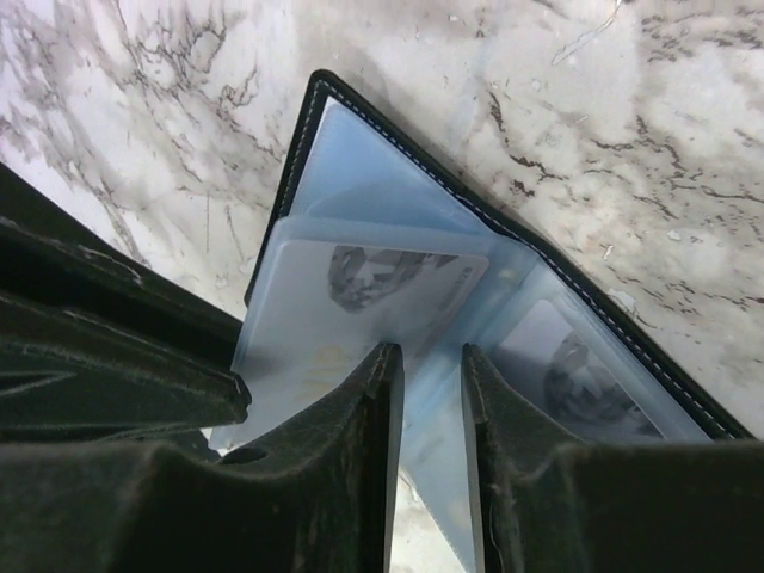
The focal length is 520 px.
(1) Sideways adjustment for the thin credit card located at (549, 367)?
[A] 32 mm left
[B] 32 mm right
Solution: B
